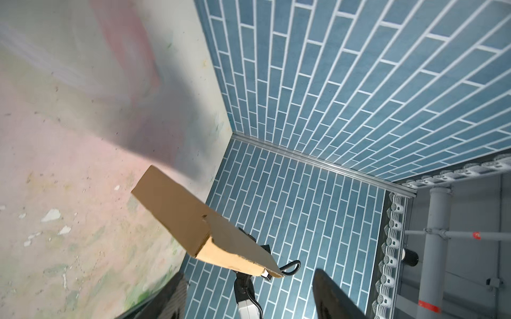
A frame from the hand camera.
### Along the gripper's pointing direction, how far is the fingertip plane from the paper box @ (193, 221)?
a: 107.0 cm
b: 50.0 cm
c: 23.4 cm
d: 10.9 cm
d

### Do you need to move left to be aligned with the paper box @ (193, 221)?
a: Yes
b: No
a

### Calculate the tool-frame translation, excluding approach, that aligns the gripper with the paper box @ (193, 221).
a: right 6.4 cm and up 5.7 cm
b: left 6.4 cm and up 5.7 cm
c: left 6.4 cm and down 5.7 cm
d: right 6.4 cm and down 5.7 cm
c

